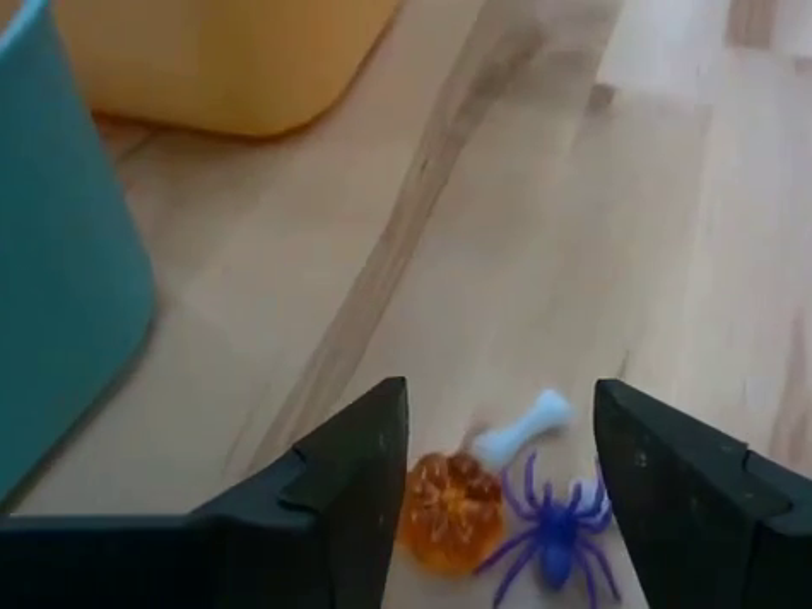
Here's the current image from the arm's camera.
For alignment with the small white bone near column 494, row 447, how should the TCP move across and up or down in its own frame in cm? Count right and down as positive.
[-0.1, 1.8]
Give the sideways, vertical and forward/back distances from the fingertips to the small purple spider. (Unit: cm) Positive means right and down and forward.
[1.1, 2.9, -0.6]
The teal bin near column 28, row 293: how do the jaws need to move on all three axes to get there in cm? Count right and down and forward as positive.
[-8.8, -2.3, -0.2]
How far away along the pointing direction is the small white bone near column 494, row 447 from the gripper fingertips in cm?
1.1
